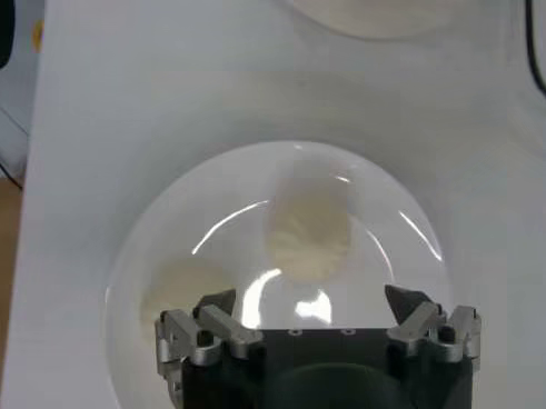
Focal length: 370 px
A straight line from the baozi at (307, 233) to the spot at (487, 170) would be 21.7 centimeters long.
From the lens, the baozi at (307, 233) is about 34.2 centimeters away.
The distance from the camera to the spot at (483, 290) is 39.0 centimeters.
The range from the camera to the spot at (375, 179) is 33.8 centimeters.
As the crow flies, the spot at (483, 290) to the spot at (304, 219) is 22.4 centimeters.
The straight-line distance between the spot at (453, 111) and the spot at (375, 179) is 12.9 centimeters.
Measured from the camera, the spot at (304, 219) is 34.0 centimeters away.
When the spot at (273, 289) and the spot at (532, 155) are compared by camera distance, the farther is the spot at (532, 155).
